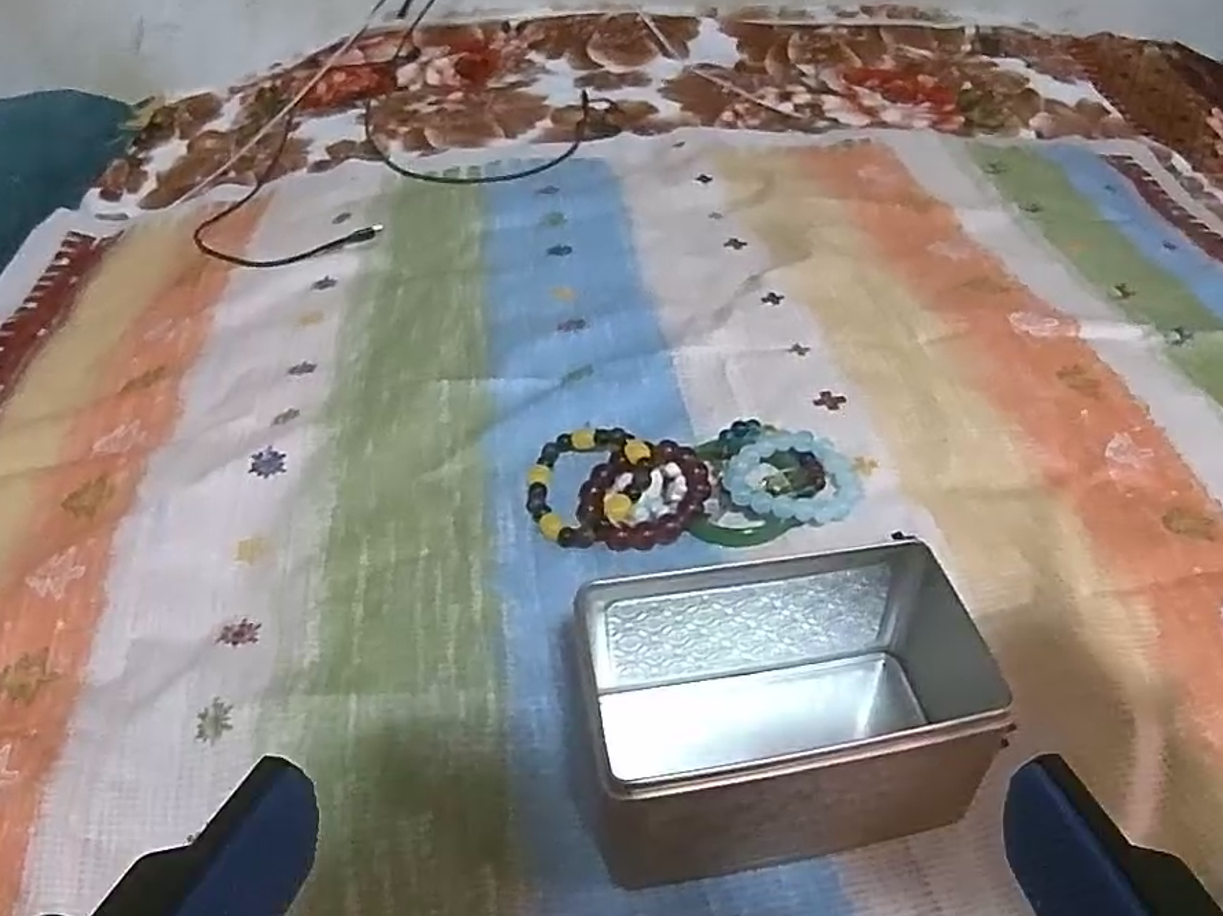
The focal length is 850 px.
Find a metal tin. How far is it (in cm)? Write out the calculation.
Position in the image: (795, 707)
Edges: (775, 560), (817, 855)
Size in pixels = √((817 − 775)² + (855 − 560)²) = 298 px
Actual size ≈ 11.4 cm
Distance from the camera = focal length × actual size ÷ size in pixels = 850 × 11.4 ÷ 298 = 32.5 cm
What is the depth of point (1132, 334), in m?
0.569
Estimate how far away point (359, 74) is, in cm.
90.9
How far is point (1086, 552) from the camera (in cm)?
40.8
